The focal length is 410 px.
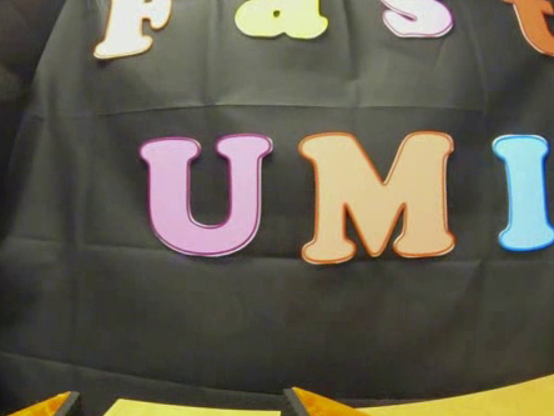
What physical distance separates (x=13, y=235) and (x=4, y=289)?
157 mm

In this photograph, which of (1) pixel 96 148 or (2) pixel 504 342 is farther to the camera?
(1) pixel 96 148

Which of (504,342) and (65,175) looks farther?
(65,175)

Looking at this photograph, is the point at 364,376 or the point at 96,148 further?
the point at 96,148

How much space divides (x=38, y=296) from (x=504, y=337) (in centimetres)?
110.5

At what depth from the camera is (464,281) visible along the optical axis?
780 millimetres

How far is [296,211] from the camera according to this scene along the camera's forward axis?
0.83 metres

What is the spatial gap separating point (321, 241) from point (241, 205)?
0.624ft

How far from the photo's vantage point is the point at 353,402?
77.8 centimetres

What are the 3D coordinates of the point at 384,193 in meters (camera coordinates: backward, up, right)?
(-0.807, 0.034, 0.228)

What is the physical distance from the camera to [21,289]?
792 mm

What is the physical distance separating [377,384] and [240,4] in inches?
42.55

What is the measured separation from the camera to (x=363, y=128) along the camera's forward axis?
0.82 metres

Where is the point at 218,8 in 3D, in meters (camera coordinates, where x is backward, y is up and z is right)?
(-0.905, 0.591, -0.123)

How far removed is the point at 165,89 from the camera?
0.89m

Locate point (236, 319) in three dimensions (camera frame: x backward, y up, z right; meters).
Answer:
(-0.817, -0.271, -0.080)

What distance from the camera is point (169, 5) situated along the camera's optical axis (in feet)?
3.04

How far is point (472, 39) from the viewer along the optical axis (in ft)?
2.62

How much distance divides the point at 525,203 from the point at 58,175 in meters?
1.12

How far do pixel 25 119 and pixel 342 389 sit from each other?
1075 millimetres

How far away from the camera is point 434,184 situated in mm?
795
